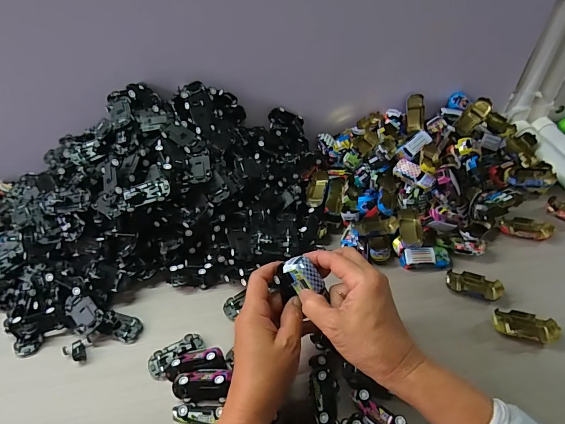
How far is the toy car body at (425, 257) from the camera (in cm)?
47.2
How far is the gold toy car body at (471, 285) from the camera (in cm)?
44.5
